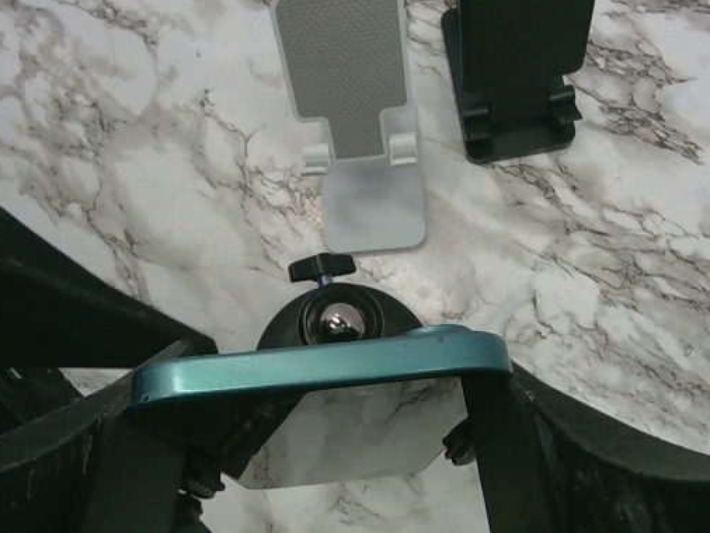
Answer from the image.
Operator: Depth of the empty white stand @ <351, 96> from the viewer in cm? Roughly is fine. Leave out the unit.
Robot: 30
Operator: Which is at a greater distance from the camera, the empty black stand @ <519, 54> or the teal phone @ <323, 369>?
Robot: empty black stand
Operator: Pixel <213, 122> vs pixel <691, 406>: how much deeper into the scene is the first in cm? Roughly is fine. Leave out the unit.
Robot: 9
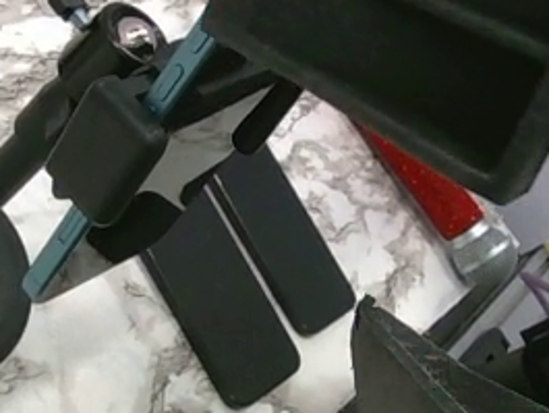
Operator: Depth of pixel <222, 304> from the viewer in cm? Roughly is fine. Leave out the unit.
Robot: 47
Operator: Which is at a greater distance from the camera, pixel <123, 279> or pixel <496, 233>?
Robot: pixel <496, 233>
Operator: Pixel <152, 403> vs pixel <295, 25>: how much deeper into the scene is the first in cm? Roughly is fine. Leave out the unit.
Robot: 25
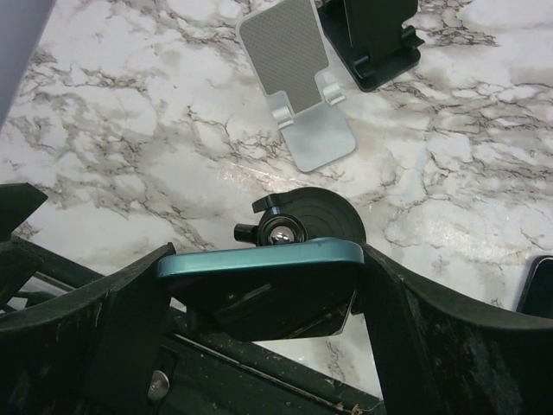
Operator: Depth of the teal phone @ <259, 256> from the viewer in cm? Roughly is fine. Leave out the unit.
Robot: 10
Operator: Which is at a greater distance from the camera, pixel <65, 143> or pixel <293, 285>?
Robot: pixel <65, 143>
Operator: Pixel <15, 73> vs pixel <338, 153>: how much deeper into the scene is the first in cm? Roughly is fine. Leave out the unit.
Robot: 11
